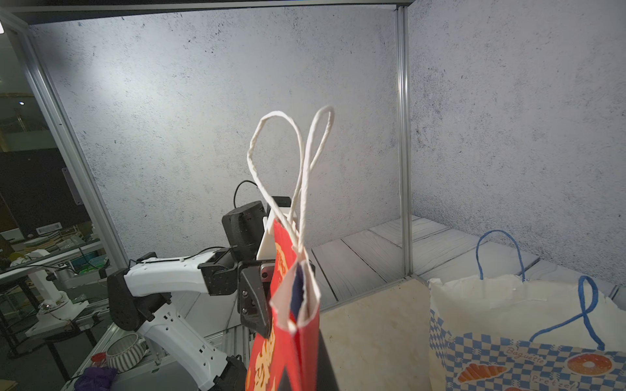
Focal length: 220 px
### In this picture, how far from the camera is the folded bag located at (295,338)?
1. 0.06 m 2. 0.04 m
1

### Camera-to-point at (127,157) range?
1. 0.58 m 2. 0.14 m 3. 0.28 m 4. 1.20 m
1

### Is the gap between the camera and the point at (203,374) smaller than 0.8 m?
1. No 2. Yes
2

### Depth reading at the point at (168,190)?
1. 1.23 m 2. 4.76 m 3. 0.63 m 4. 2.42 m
3

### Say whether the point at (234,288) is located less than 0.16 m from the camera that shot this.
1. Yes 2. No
2

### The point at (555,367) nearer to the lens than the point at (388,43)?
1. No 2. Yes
2

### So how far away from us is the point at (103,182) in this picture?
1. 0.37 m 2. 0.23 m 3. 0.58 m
3

